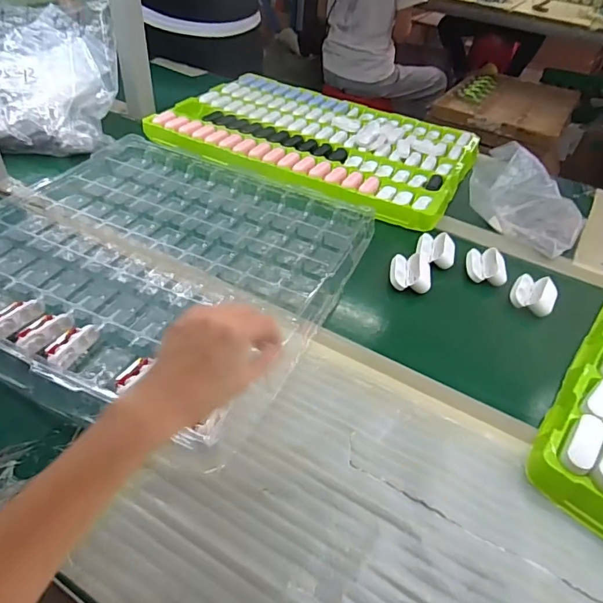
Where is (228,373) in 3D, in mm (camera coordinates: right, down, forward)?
(-54, 53, 333)

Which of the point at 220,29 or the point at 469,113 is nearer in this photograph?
the point at 220,29

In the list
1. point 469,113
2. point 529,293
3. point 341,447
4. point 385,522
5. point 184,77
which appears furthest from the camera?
point 469,113

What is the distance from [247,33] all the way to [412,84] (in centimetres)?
116.7

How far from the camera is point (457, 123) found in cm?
172.9

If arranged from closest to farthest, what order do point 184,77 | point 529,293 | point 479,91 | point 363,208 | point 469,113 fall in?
1. point 529,293
2. point 363,208
3. point 184,77
4. point 469,113
5. point 479,91

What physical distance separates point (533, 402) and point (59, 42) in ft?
3.25

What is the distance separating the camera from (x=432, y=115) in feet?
5.81

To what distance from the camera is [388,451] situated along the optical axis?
43.3cm

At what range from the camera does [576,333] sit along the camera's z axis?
59.0 centimetres

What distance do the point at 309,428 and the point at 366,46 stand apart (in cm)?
193.9

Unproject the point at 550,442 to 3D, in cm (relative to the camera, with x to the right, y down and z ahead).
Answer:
(23.4, 13.2, 42.7)

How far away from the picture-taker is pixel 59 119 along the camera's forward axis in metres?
0.80

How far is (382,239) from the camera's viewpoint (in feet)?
2.47

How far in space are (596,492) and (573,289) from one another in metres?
0.32

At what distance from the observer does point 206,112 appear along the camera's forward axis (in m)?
0.96

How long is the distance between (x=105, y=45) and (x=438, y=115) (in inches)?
50.65

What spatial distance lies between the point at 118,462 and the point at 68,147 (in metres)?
0.70

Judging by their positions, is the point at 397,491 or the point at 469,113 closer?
the point at 397,491

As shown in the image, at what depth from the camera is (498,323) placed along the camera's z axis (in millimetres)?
604

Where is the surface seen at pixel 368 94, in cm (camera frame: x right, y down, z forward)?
(30.6, -94.8, 208.2)

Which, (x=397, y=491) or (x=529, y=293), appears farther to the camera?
(x=529, y=293)

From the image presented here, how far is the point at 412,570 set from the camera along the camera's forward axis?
0.36m
